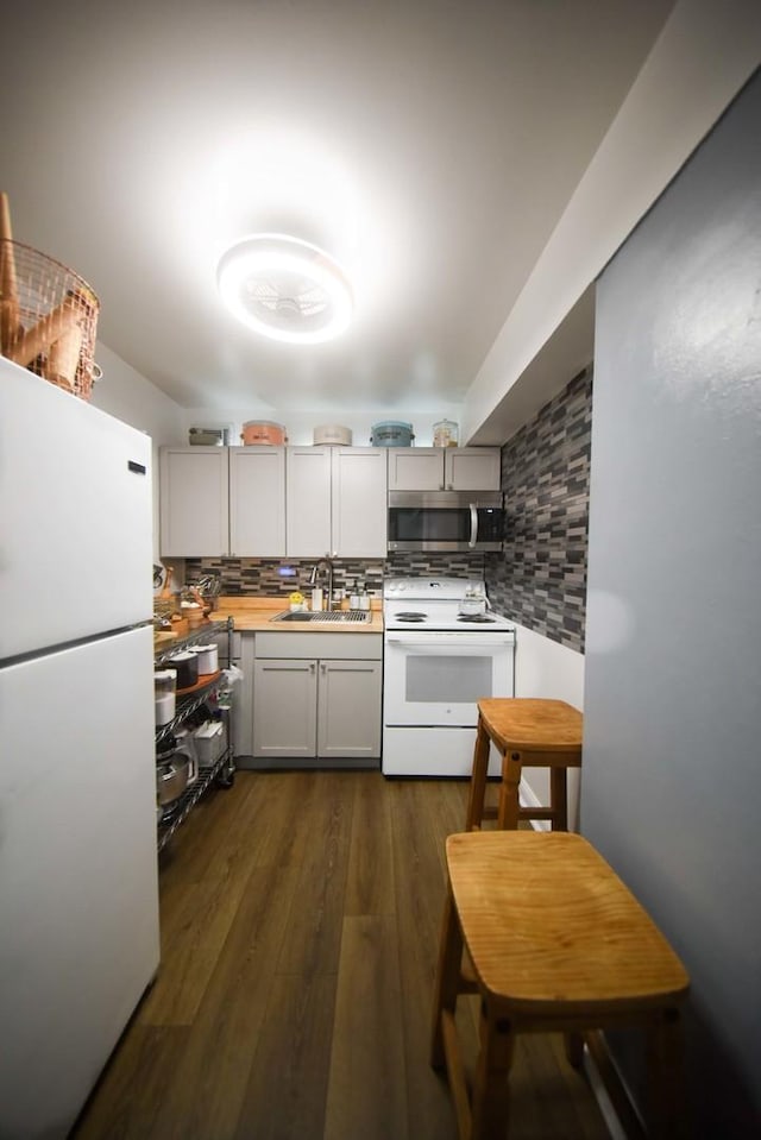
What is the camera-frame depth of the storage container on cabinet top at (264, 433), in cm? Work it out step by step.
Edges: (240, 434), (287, 435)
Actual size across the line of sight ~ 32.9 cm
Size in pixels = sqrt((287 - 240)**2 + (435 - 434)**2) = 47 px
Focal length ~ 360 px
Depth = focal length * actual size / size in pixels = 360 * 32.9 / 47 = 252.0 cm
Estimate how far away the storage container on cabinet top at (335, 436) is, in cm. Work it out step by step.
Edges: (312, 435), (352, 435)
Actual size across the line of sight ~ 28.1 cm
Size in pixels = 352 - 312 = 40 px
Depth = focal length * actual size / size in pixels = 360 * 28.1 / 40 = 252.9 cm
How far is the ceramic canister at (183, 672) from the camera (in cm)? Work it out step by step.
Edges: (182, 651), (182, 690)
Actual size across the line of sight ~ 17.0 cm
Size in pixels = 690 - 651 = 39 px
Depth = focal length * actual size / size in pixels = 360 * 17.0 / 39 = 156.9 cm
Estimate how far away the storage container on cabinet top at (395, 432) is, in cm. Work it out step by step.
Edges: (370, 434), (414, 434)
Actual size across the line of sight ~ 32.0 cm
Size in pixels = 414 - 370 = 44 px
Depth = focal length * actual size / size in pixels = 360 * 32.0 / 44 = 261.8 cm
